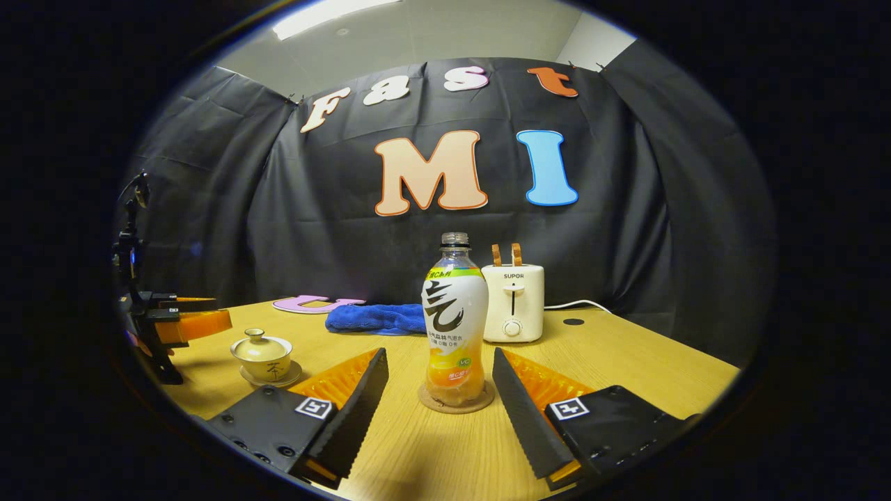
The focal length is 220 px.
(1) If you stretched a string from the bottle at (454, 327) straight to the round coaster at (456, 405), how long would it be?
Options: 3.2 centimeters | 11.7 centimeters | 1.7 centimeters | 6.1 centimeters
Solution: 11.7 centimeters
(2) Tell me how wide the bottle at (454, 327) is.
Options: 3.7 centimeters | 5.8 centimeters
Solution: 5.8 centimeters
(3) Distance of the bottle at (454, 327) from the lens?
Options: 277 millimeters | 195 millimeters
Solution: 195 millimeters
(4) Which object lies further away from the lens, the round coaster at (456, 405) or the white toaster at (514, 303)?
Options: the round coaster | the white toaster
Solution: the white toaster
